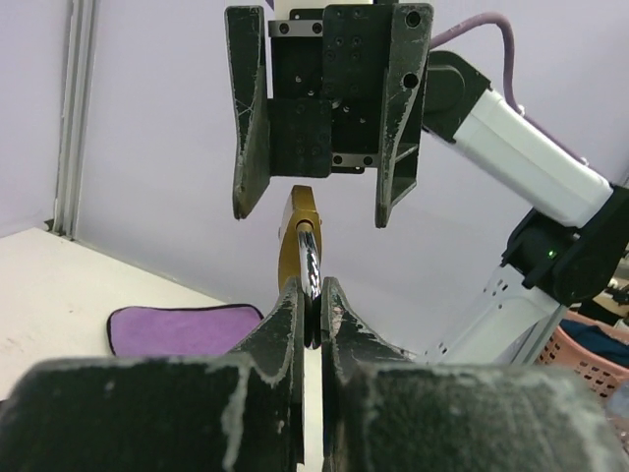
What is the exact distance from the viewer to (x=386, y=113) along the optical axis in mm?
195

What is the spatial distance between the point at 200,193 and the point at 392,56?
25.97 inches

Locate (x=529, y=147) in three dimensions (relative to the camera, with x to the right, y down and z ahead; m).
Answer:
(0.187, -0.078, 0.341)

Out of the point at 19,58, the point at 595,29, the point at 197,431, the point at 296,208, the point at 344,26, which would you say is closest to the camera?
the point at 197,431

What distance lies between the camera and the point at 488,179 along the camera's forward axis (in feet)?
2.273

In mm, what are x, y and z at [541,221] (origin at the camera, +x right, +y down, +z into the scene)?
(244, -15, 421)

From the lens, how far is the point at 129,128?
775mm

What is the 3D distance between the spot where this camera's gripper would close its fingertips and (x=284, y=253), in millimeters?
18

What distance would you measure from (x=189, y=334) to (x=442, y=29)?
66.5 centimetres

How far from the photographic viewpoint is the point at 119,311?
2.105 ft

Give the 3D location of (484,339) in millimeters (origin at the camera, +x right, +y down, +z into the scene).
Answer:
(187, 119, 436)

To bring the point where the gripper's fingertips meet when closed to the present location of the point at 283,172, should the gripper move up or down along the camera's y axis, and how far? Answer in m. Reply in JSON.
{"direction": "up", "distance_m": 0.061}

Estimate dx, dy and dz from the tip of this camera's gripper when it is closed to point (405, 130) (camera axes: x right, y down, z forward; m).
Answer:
(0.052, -0.081, 0.077)

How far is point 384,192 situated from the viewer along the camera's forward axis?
0.179 meters

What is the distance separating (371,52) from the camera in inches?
8.43

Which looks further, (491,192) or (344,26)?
(491,192)

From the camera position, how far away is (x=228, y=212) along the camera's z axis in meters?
0.799

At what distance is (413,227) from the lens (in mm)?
745

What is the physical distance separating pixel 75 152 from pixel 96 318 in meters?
0.385

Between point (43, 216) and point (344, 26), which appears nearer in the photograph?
point (344, 26)

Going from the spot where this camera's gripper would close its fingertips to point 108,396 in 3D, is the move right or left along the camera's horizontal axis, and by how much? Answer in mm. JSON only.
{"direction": "left", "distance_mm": 16}

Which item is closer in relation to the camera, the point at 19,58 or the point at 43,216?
the point at 19,58

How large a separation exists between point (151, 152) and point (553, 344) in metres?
0.897

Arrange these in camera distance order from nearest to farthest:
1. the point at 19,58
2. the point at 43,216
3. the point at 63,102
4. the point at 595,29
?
1. the point at 595,29
2. the point at 19,58
3. the point at 63,102
4. the point at 43,216

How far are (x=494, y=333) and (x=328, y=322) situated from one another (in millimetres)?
396

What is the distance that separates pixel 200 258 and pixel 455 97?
0.676m

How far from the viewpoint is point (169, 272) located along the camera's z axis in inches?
34.26
